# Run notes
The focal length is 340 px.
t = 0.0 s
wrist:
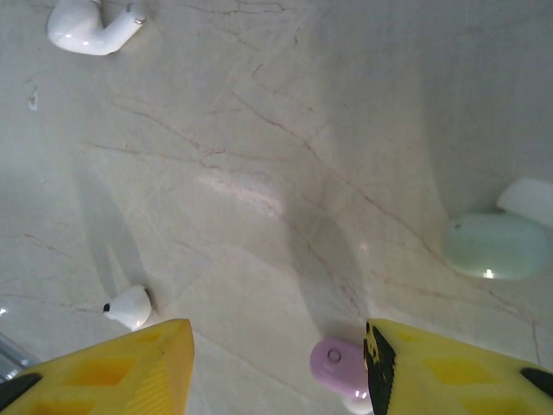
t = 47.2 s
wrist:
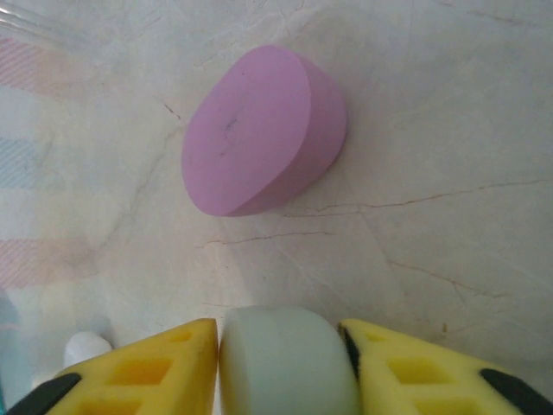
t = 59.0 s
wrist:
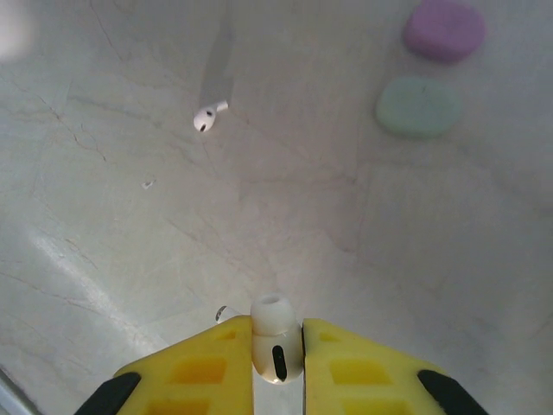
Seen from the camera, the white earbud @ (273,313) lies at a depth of 0.088 m.
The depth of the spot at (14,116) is 0.261 m.
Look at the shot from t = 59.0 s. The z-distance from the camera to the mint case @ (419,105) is 0.252 m.
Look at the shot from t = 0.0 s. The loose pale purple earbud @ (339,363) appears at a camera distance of 0.111 m.
